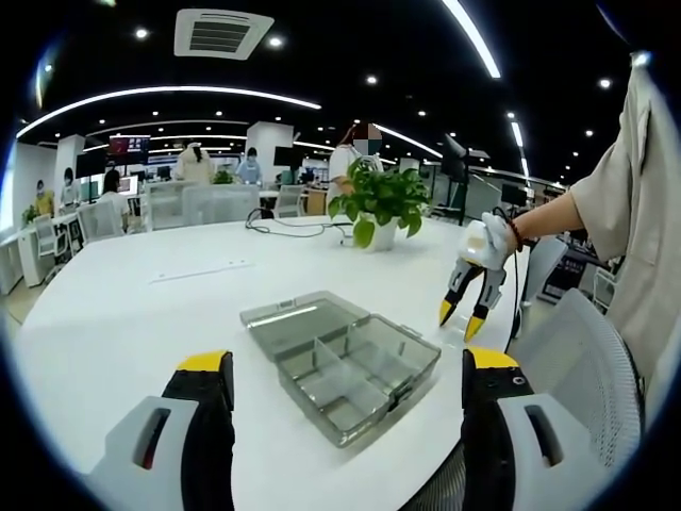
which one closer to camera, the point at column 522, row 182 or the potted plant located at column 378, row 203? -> the potted plant located at column 378, row 203
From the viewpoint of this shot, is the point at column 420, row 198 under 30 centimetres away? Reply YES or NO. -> NO
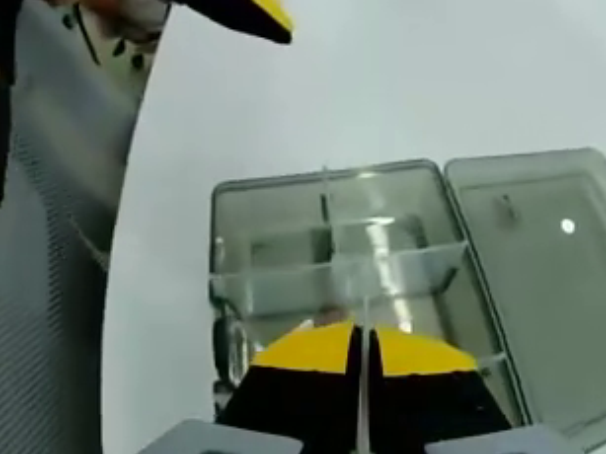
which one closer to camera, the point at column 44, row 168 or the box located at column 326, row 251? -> the box located at column 326, row 251
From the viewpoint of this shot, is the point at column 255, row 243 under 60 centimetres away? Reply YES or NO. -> YES
